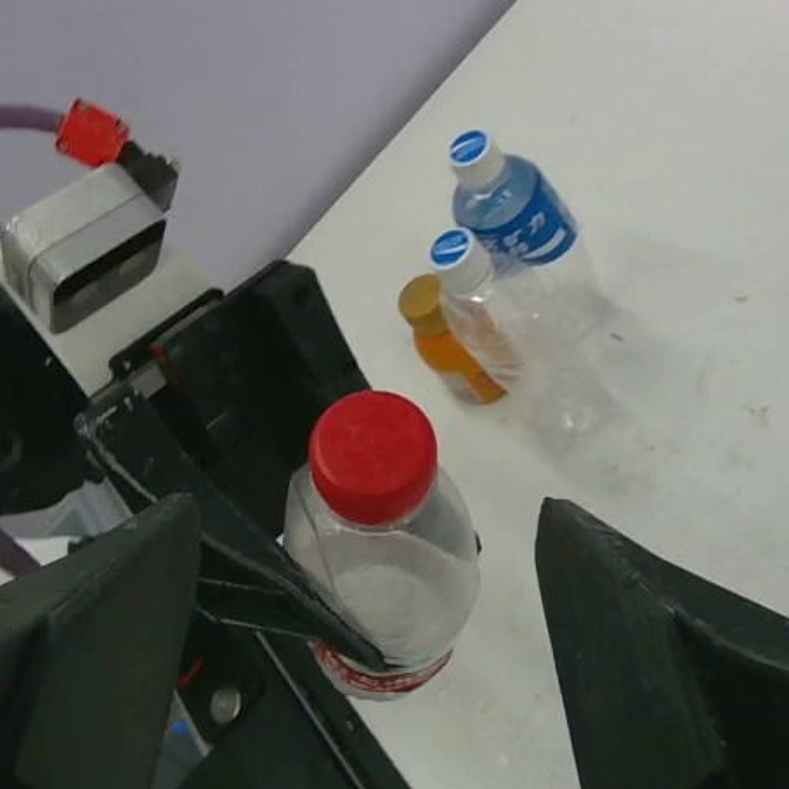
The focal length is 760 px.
<question>First claim: the red cap at column 373, row 443 is nearer the camera than the small orange bottle at column 465, row 385. Second claim: the small orange bottle at column 465, row 385 is nearer the camera than the red cap at column 373, row 443. Which is true, the first claim or the second claim?
A: the first claim
B: the second claim</question>
<answer>A</answer>
<question>Viewed from the camera, which direction does the blue-labelled bottle at column 512, row 208 move if it trades places with the red cap at column 373, row 443: right or left?
A: left
B: right</question>
<answer>A</answer>
<question>Suppose one were moved onto the camera's line of sight to the other, both keeping their distances. Which of the red cap at column 373, row 443 or the orange-gold cap at column 420, row 302 would do the blocking?
A: the orange-gold cap
B: the red cap</question>
<answer>B</answer>
